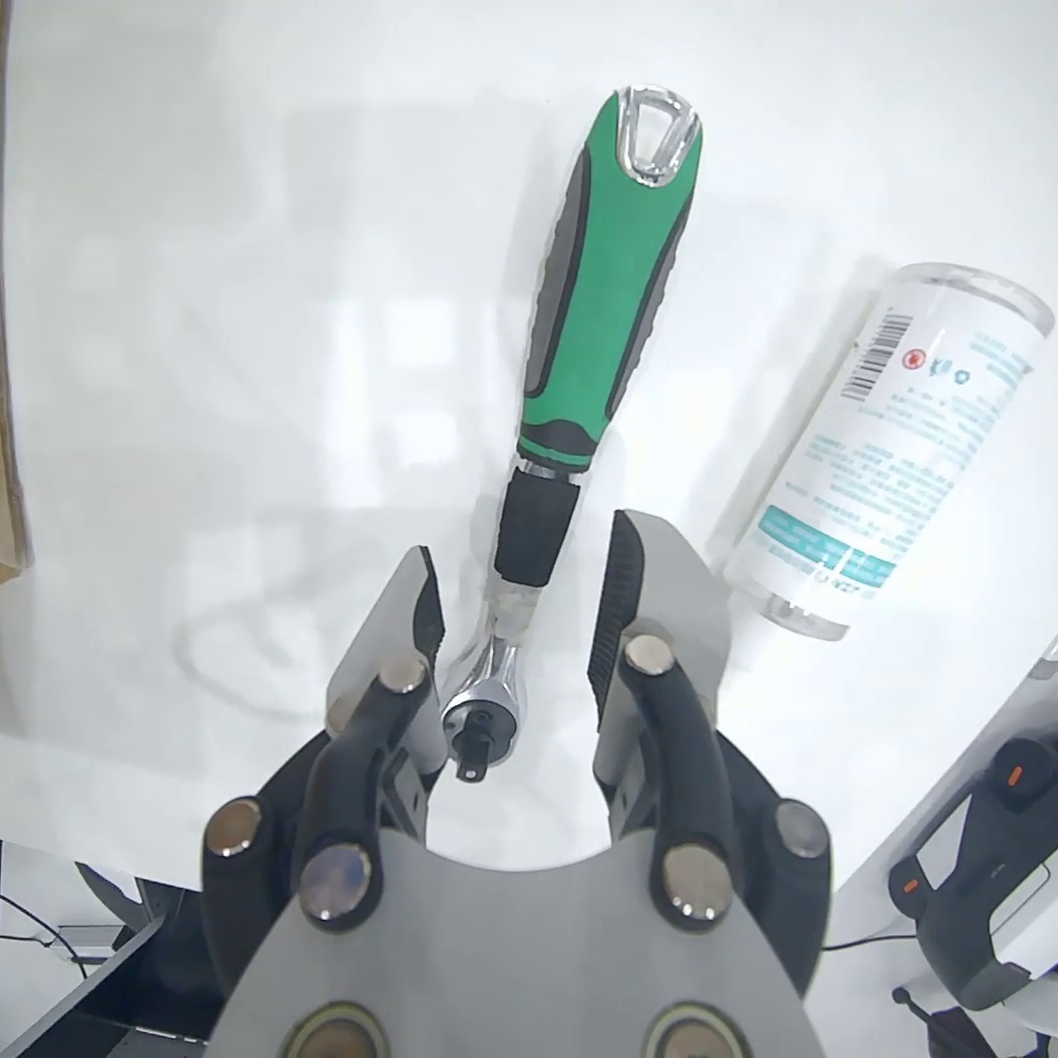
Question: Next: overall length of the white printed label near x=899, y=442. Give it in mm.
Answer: 99 mm

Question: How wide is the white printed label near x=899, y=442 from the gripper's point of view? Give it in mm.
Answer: 39 mm

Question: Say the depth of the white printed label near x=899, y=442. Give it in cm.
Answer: 11.5 cm

